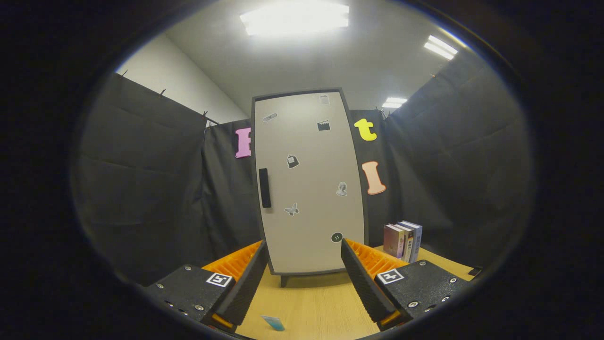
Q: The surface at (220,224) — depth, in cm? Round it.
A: Roughly 102 cm.
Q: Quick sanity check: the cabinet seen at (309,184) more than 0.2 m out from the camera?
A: yes
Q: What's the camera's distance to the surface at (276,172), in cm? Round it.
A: Close to 46 cm.
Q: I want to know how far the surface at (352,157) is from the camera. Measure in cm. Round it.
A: I'd estimate 46 cm.
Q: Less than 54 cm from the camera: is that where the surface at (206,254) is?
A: no
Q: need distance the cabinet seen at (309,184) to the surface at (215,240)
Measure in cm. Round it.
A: Straight line: 106 cm.
